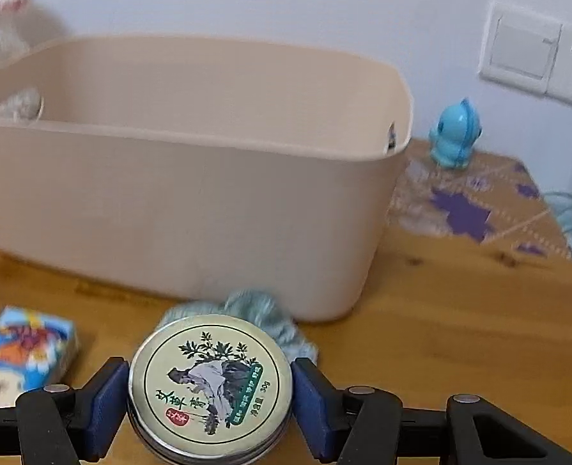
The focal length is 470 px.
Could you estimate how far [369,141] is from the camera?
14.95 inches

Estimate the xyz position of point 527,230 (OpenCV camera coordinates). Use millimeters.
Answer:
(224, -5, 401)

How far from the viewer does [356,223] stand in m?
0.231

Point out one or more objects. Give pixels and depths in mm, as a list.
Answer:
- round tin (209, 389): 123 mm
- bin (177, 206): 231 mm
- colourful small pack (23, 354): 214 mm
- patterned mat (471, 206): 422 mm

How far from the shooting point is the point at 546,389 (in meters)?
0.257

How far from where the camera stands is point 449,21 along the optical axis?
45.9 centimetres

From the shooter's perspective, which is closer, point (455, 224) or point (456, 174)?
point (455, 224)

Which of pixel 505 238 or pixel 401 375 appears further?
pixel 505 238

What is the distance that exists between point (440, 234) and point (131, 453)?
0.940 ft

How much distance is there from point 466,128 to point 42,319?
0.414 metres

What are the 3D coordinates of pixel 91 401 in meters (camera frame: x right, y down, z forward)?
(-0.043, 0.038, 0.096)

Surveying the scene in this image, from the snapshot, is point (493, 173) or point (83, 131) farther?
point (493, 173)

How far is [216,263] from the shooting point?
0.252 meters

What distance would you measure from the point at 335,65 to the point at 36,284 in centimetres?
28.0

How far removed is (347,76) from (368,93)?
0.022m

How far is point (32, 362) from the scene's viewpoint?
210 millimetres

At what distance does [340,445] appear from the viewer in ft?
0.305

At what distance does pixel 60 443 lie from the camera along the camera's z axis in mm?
69
